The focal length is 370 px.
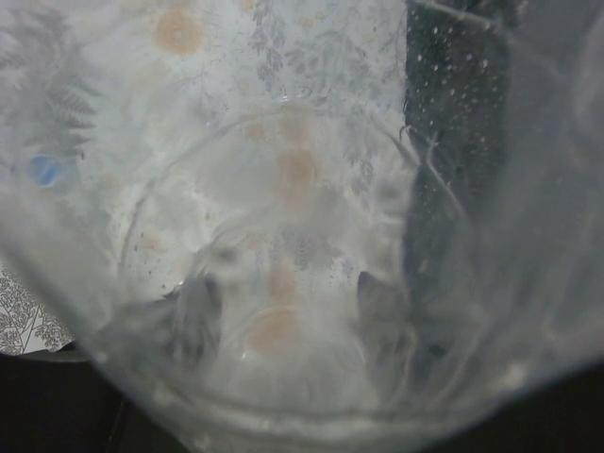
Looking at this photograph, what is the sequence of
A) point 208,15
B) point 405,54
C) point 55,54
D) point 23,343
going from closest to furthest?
1. point 23,343
2. point 55,54
3. point 208,15
4. point 405,54

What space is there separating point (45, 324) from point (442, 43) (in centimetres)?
45.1

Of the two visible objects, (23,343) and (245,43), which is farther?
(245,43)

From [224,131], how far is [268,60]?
0.090 m

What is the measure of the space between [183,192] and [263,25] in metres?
0.191

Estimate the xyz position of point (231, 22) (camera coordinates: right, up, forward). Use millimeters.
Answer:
(-61, 202, 356)

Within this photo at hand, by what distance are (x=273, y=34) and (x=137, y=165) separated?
18.6cm

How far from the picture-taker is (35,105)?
0.300m

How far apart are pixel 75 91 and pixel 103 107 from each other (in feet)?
0.085

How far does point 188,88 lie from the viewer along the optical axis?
1.104 feet

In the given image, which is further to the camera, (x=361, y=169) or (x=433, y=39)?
(x=433, y=39)

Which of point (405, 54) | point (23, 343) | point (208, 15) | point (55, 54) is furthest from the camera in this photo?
point (405, 54)

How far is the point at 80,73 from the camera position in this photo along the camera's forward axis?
0.315 m

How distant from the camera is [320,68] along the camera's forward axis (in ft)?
1.206

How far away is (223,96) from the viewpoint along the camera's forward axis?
0.341 metres

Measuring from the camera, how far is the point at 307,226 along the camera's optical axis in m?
0.322

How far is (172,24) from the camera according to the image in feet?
1.125

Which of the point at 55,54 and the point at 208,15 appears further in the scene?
the point at 208,15

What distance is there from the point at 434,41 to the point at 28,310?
0.452 metres

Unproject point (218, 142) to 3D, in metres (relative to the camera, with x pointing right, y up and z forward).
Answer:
(-0.066, 0.077, 0.322)

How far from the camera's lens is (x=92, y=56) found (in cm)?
32.1

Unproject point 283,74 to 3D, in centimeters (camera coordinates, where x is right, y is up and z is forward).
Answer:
(-1.1, 15.1, 35.8)

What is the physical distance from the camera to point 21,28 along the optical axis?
12.25 inches
